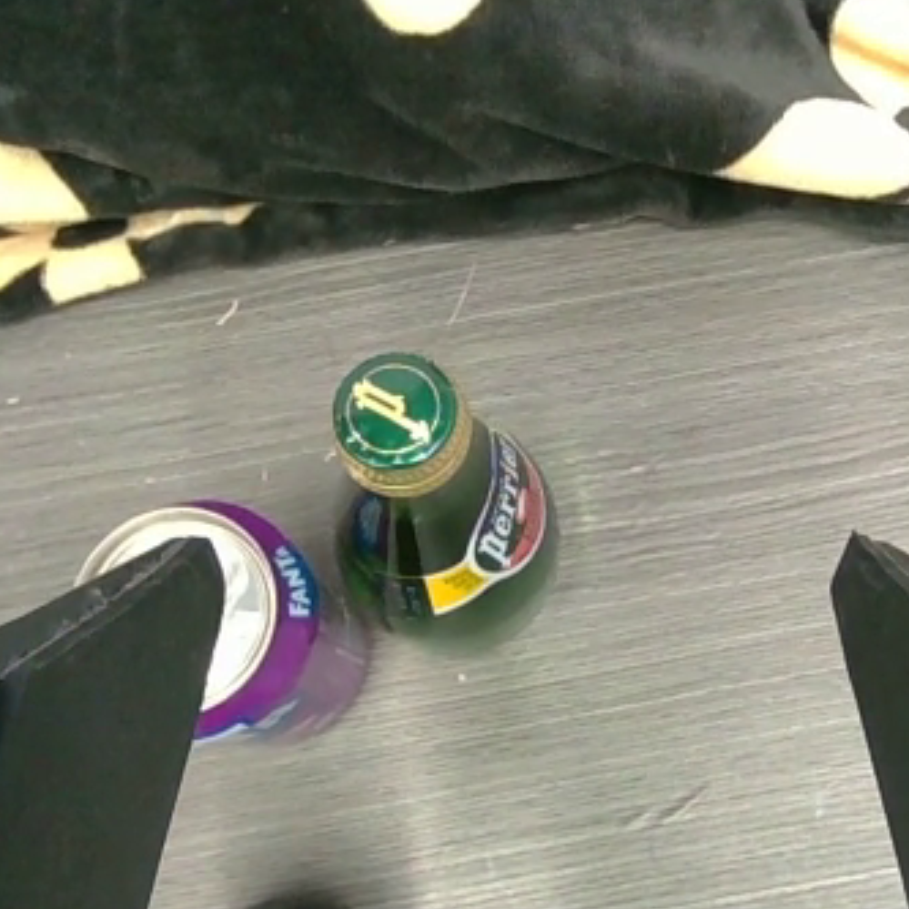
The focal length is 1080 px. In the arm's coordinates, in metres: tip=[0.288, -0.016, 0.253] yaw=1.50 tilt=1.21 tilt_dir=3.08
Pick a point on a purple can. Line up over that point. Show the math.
Purple can: at (290, 667)
Going straight down, the gripper lands at: (541, 709)
Gap right in the image ≈ -0.065 m
Gap up in the image ≈ 0.001 m
Image right, in the arm's axes = (cos(yaw), sin(yaw)) = (cos(1.50), sin(1.50)) = (0.071, 0.997)
Image up, in the arm's axes = (-sin(yaw), cos(yaw)) = (-0.997, 0.071)
Move = gap right × image right + gap up × image up = -0.065 × (0.071, 0.997) + 0.001 × (-0.997, 0.071) = (-0.006, -0.065) m
Target = tip + move = (0.288, -0.016) + (-0.006, -0.065) = (0.282, -0.081) m
Length of the move = √((-0.006)² + (-0.065)²) = 0.065 m
Lined up already (within 0.02 m)? 0.065 ≥ 0.02, so no
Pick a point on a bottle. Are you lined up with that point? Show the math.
Bottle: at (449, 541)
Going straight down, the gripper lands at: (541, 709)
Gap right in the image ≈ -0.020 m
Gap up in the image ≈ 0.027 m
Image right, in the arm's axes = (cos(yaw), sin(yaw)) = (cos(1.50), sin(1.50)) = (0.071, 0.997)
Image up, in the arm's axes = (-sin(yaw), cos(yaw)) = (-0.997, 0.071)
Move = gap right × image right + gap up × image up = -0.020 × (0.071, 0.997) + 0.027 × (-0.997, 0.071) = (-0.028, -0.018) m
Target = tip + move = (0.288, -0.016) + (-0.028, -0.018) = (0.260, -0.034) m
Length of the move = √((-0.028)² + (-0.018)²) = 0.033 m
Lined up (within 0.02 m)? 0.033 ≥ 0.02, so no
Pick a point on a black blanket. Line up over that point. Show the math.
Black blanket: at (107, 25)
Going straight down, the gripper lands at: (541, 709)
Gap right in the image ≈ -0.134 m
Gap up in the image ≈ 0.195 m
Image right, in the arm's axes = (cos(yaw), sin(yaw)) = (cos(1.50), sin(1.50)) = (0.071, 0.997)
Image up, in the arm's axes = (-sin(yaw), cos(yaw)) = (-0.997, 0.071)
Move = gap right × image right + gap up × image up = -0.134 × (0.071, 0.997) + 0.195 × (-0.997, 0.071) = (-0.204, -0.120) m
Target = tip + move = (0.288, -0.016) + (-0.204, -0.120) = (0.084, -0.136) m
Length of the move = √((-0.204)² + (-0.120)²) = 0.237 m
Lined up already (within 0.02 m)? 0.237 ≥ 0.02, so no
